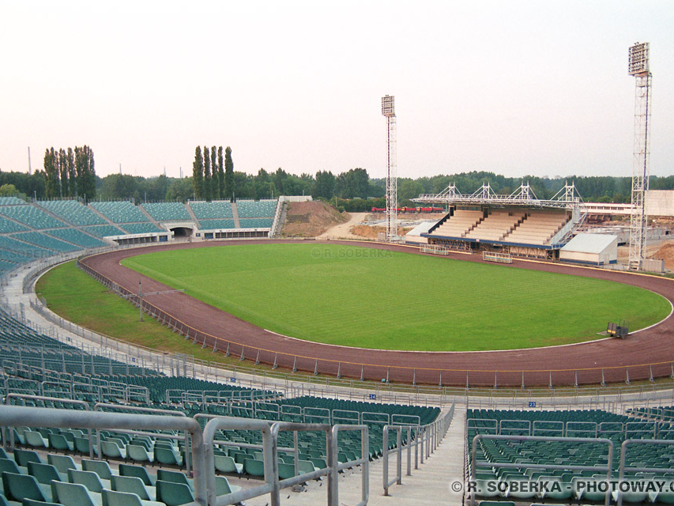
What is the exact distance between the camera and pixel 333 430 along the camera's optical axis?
5.39m

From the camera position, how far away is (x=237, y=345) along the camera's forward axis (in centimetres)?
3097

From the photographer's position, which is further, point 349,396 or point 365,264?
point 365,264

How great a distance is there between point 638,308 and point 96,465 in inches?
1649

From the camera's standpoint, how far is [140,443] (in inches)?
317

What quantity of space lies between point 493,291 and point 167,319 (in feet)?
88.2

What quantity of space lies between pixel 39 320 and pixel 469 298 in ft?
103

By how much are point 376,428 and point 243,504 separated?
7.91 m

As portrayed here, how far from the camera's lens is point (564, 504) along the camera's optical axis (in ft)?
19.9

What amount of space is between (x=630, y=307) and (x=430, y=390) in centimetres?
2360

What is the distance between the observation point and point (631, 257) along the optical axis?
56301 millimetres

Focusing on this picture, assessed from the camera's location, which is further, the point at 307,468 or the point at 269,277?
the point at 269,277

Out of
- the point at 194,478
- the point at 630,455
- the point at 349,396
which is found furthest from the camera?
the point at 349,396

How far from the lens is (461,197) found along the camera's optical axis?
7658 cm

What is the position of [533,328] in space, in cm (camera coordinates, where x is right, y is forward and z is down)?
(1264, 3328, 485)

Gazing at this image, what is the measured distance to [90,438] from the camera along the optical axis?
23.3ft

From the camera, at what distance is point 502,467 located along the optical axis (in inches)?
293

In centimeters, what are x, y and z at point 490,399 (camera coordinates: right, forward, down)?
(669, 2265, 639)

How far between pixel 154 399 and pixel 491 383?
1569 centimetres

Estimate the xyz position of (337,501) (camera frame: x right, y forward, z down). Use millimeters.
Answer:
(2, 5345, 2536)

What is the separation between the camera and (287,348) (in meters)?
30.3

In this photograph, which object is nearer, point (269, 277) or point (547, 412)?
point (547, 412)

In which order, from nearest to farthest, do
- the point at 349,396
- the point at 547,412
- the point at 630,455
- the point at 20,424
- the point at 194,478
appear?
the point at 20,424 → the point at 194,478 → the point at 630,455 → the point at 547,412 → the point at 349,396
